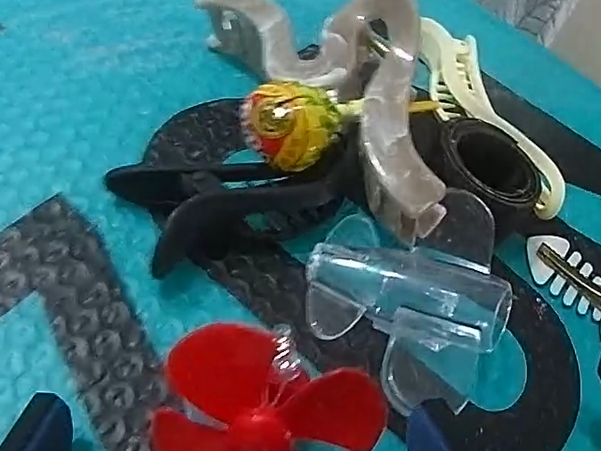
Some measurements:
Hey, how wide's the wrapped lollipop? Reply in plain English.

The true width of the wrapped lollipop is 2.6 cm.

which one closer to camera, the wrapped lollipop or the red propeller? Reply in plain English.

Comparing how far the wrapped lollipop and the red propeller are from the camera, the nearer is the red propeller.

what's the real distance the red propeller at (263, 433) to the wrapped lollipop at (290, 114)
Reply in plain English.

distance from the red propeller to the wrapped lollipop is roughly 8.2 cm

